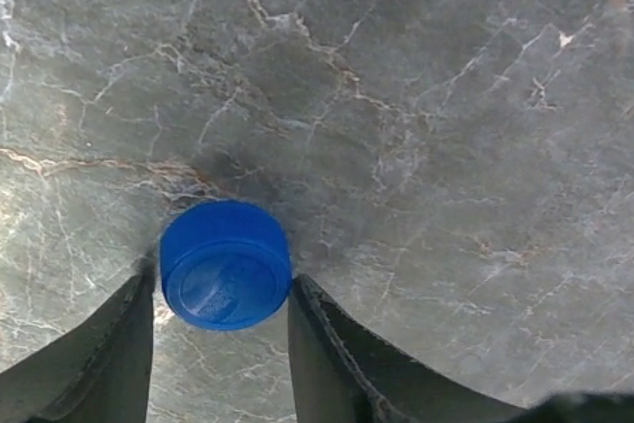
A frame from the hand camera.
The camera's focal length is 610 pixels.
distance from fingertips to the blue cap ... 25 millimetres
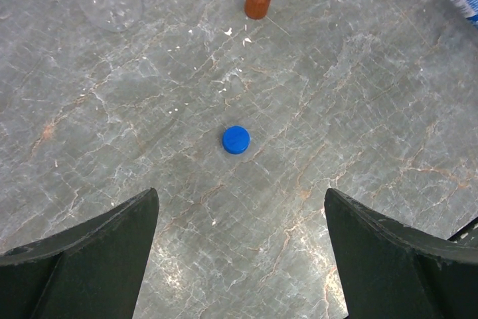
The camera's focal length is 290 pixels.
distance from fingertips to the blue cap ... 170 millimetres
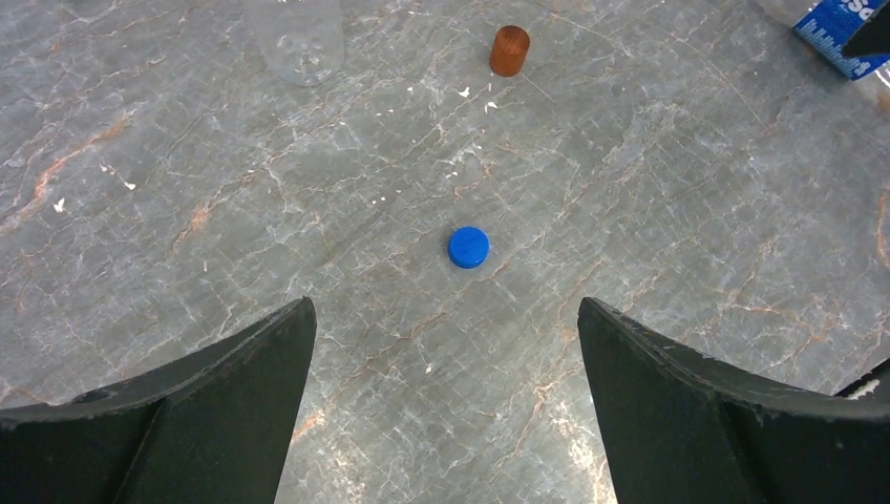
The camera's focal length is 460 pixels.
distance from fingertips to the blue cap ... 187 millimetres
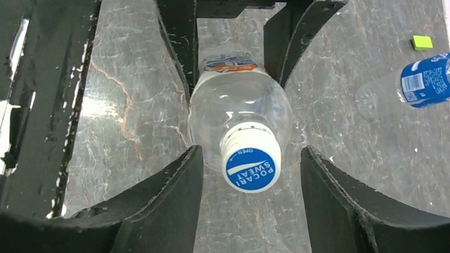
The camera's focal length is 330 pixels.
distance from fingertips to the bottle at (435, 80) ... 362 millimetres
